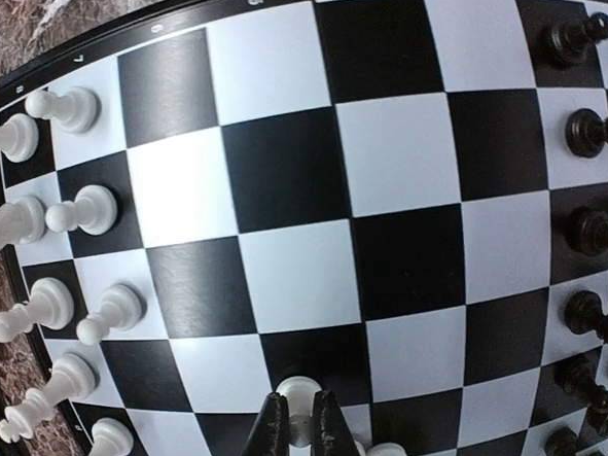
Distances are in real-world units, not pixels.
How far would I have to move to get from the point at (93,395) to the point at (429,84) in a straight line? 6.6 in
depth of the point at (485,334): 4.0 in
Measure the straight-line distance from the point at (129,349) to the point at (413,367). 3.8 in
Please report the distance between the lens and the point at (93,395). 4.6 in
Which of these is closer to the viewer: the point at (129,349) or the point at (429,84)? The point at (429,84)
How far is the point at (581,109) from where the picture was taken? 3.2 in
